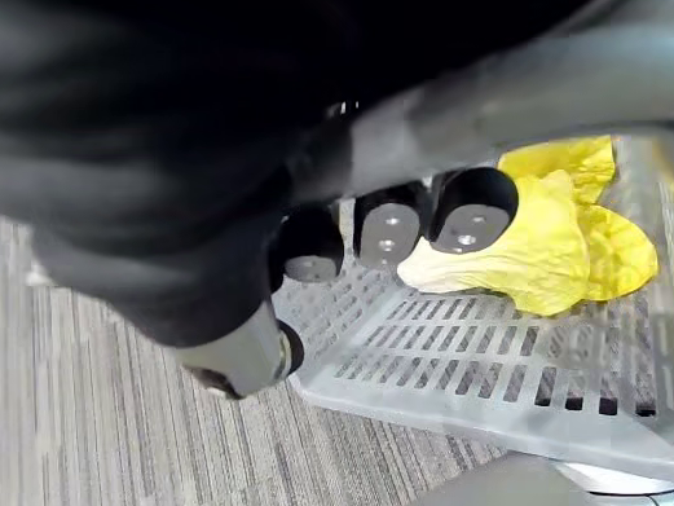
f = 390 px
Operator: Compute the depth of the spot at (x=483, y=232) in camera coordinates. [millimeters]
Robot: 105mm
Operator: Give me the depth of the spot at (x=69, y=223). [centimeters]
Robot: 5.6cm
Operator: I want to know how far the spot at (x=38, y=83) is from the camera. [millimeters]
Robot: 42mm
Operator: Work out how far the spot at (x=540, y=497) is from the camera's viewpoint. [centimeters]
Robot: 15.4cm
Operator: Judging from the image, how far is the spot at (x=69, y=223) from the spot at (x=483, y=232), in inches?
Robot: 3.6in
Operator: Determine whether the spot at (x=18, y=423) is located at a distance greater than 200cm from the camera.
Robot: Nope
